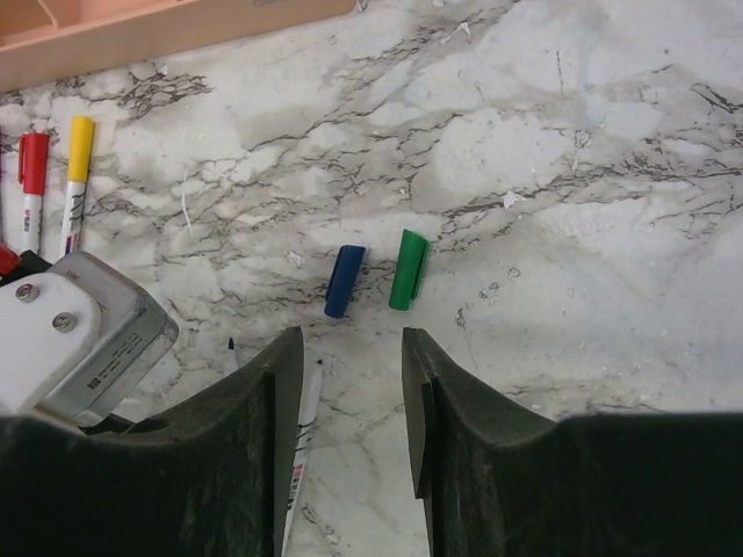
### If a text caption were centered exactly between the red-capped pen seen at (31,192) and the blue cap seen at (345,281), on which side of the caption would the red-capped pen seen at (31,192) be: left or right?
left

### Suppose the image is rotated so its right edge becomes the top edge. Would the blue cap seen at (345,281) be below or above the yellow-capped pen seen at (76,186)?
above

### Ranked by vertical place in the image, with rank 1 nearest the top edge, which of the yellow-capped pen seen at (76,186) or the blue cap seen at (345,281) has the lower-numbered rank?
the yellow-capped pen

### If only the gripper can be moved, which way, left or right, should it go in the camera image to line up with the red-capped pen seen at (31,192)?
left

